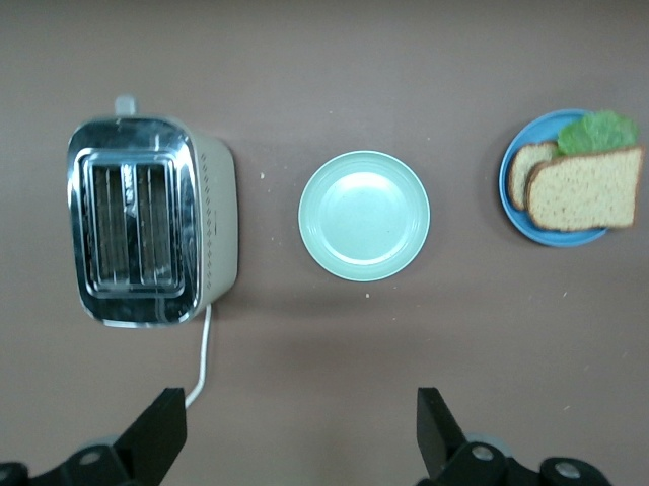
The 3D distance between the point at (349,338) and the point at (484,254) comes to 257 mm.
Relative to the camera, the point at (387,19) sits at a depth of 590 mm.
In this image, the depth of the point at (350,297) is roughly 642 mm.
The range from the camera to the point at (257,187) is 628 mm.
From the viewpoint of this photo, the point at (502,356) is 641 mm away.
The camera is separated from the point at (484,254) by 624 mm.
